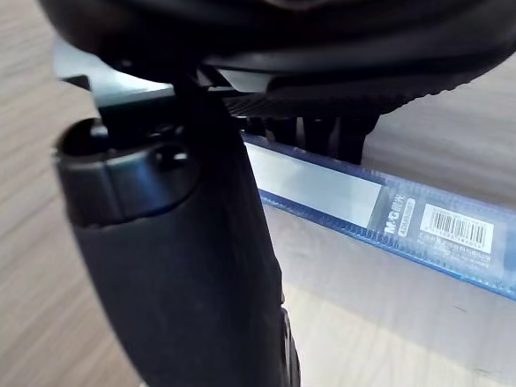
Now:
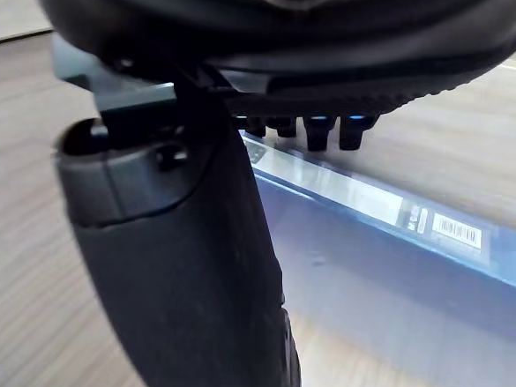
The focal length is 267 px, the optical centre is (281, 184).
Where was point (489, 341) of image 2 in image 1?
out of view
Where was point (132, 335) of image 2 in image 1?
on the gripper
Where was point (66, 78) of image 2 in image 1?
on the gripper
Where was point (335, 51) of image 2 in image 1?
on the gripper
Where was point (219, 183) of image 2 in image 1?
on the gripper
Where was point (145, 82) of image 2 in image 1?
moved
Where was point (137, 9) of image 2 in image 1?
on the gripper
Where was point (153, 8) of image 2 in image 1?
on the gripper
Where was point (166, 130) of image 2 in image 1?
on the gripper
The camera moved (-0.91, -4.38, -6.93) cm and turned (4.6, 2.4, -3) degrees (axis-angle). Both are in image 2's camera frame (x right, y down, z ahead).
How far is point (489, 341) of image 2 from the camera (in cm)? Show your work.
Match in image 1: out of view, so can't triangulate
Estimated depth ≈ 21.0 cm
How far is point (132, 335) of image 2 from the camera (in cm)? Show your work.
Match in image 1: it moves with the camera, so can't triangulate
Estimated depth ≈ 5.5 cm
